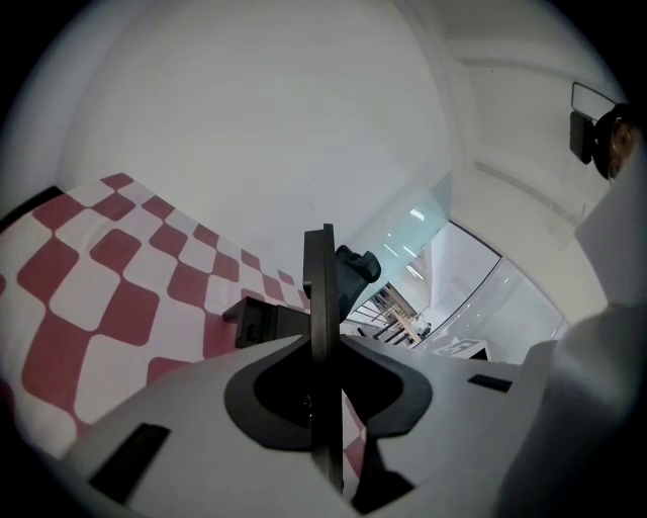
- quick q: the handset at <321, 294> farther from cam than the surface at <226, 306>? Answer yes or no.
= no
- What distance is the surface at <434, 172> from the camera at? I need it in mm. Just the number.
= 1224
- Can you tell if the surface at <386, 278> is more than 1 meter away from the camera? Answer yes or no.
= yes
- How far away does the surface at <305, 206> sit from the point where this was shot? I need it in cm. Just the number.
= 100.5
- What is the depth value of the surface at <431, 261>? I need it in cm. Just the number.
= 293.0
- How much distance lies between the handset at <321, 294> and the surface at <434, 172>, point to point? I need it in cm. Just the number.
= 182.4
